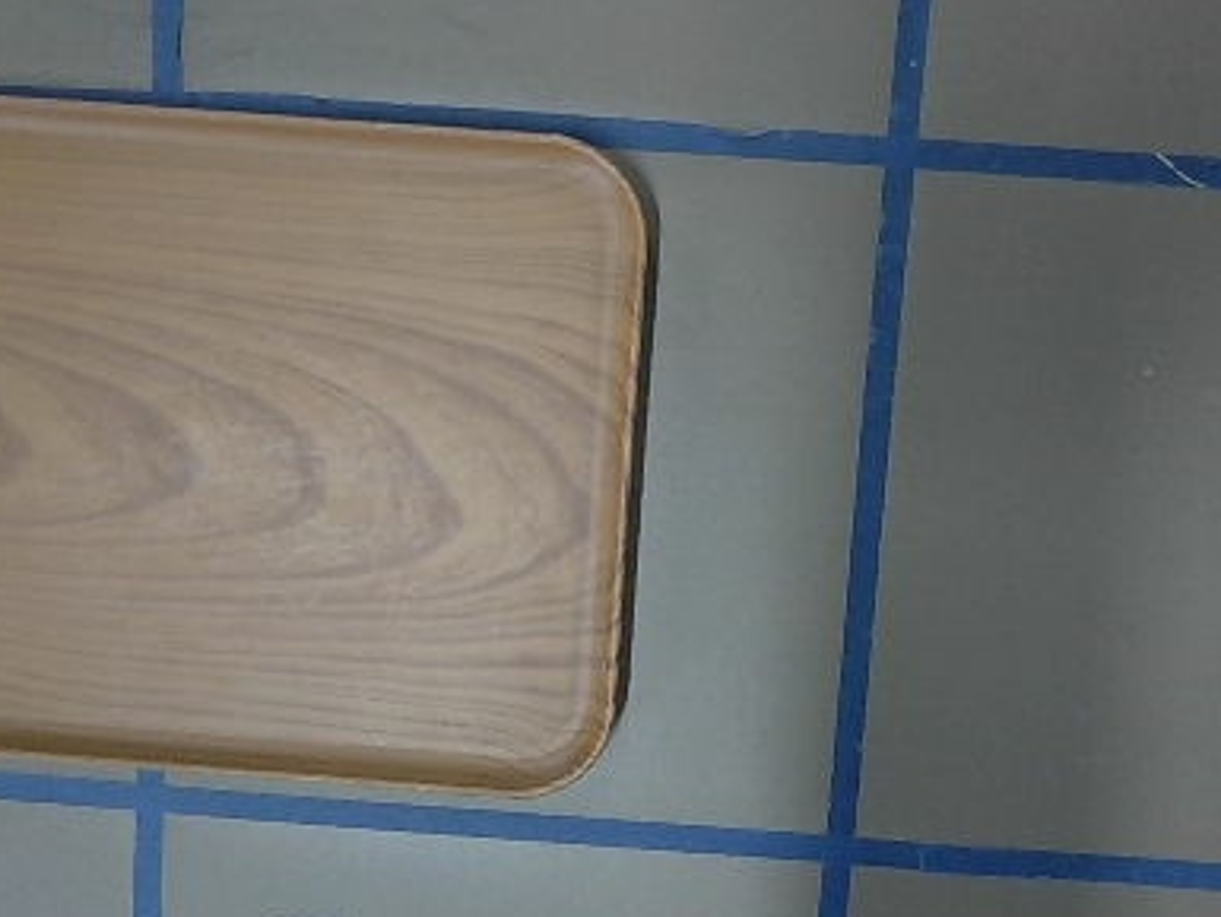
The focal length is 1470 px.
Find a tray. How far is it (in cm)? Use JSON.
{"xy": [153, 436], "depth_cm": 50.3}
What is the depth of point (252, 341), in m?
0.498
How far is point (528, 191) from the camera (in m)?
0.489
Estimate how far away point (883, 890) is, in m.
0.518
